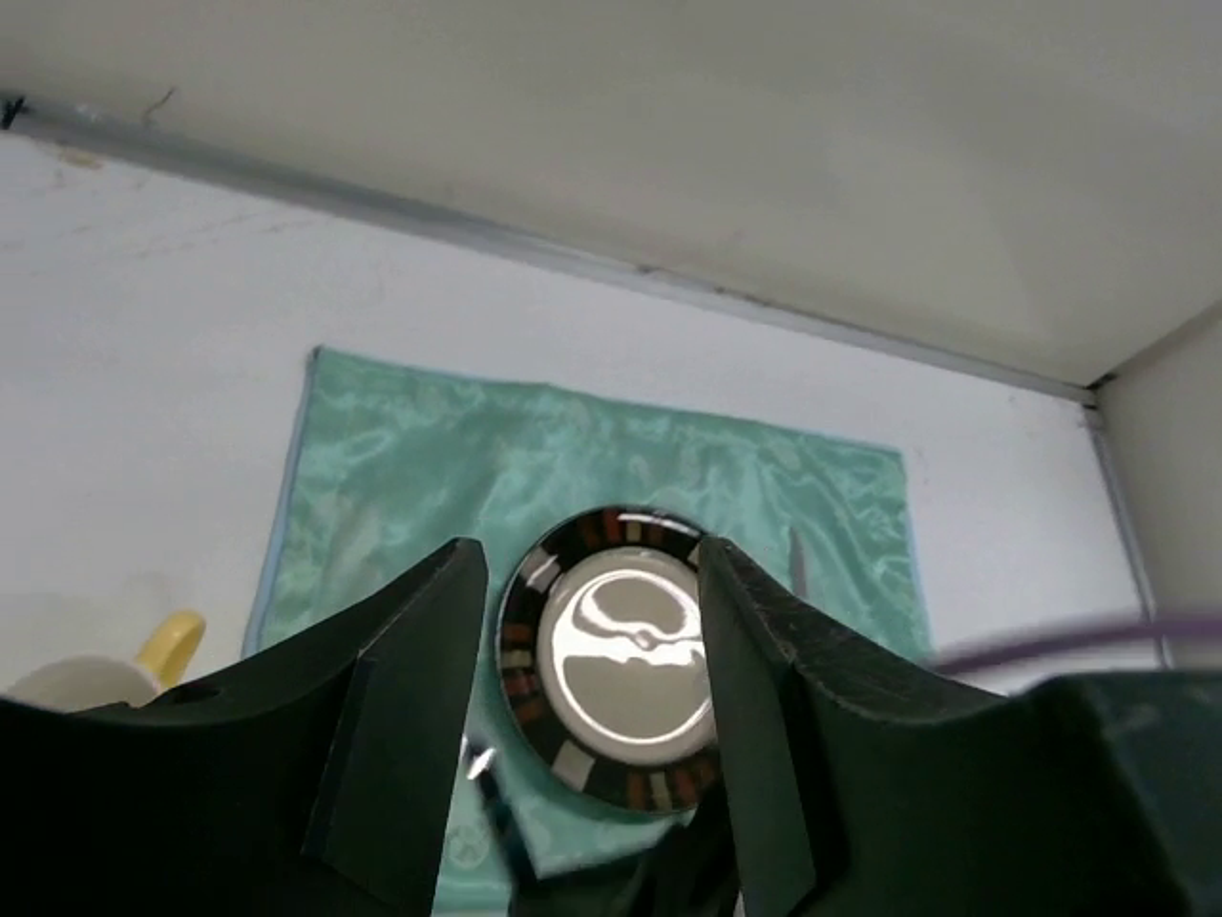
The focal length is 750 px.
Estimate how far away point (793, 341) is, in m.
0.763
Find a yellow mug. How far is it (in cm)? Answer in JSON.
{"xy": [79, 682], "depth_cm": 36.5}
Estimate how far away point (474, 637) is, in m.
0.139
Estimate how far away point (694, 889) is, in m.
0.204
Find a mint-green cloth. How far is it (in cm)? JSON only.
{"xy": [413, 459], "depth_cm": 56.3}
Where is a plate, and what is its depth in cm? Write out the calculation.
Position in the image: (600, 648)
Edge pixels: (594, 511), (614, 805)
Size in the image = sqrt((614 - 594)^2 + (805 - 511)^2) = 295 px
Real size: about 20.9 cm
Distance from the camera = focal length * real size / size in the image = 750 * 20.9 / 295 = 53.1 cm
